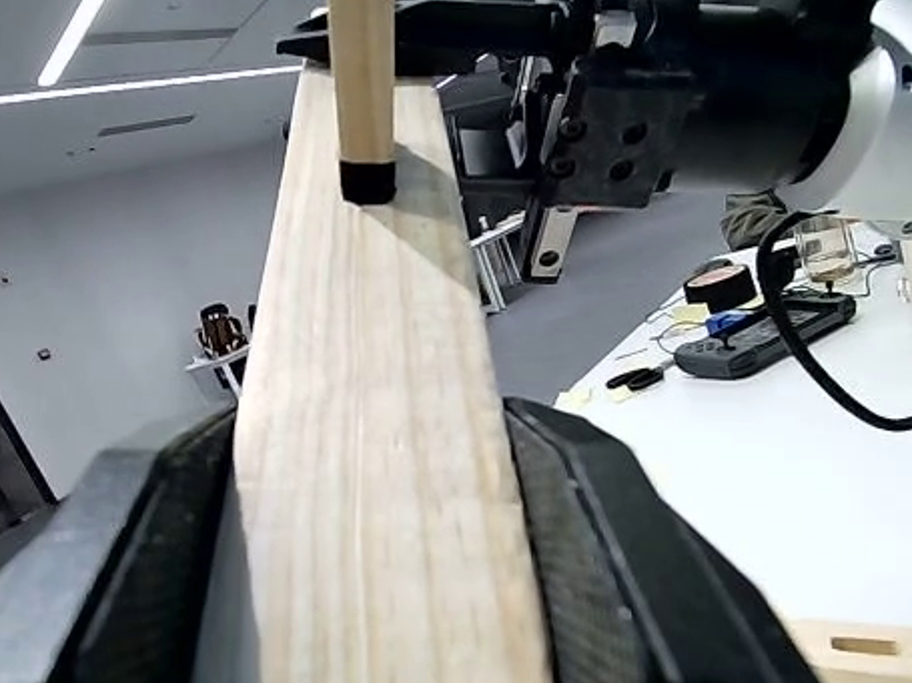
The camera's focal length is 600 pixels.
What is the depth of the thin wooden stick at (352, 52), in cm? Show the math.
Real size ≈ 1.2 cm
Edges: (327, 53), (393, 52)
Size in pixels = √((393 - 327)² + (53 - 52)²) = 66 px
Distance = focal length · real size / size in pixels = 600 · 1.2 / 66 = 10.9 cm
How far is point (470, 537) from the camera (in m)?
0.078
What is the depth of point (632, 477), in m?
0.066
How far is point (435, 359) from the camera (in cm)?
9.7
